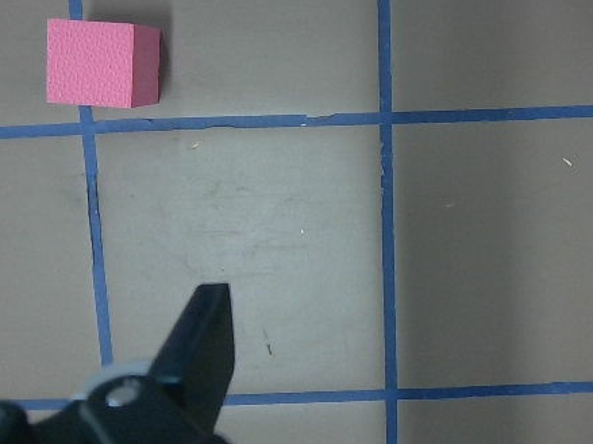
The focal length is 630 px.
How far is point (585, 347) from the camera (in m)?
0.54
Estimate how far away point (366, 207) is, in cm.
52.0
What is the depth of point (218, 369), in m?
0.13
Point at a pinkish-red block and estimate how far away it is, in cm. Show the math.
Position in the image: (101, 62)
Edge pixels: (48, 60), (158, 67)
Apparent size = sqrt((158 - 48)^2 + (67 - 60)^2) = 110 px
True size ≈ 7.7 cm
Distance from the camera = focal length * true size / apparent size = 630 * 7.7 / 110 = 44.1 cm
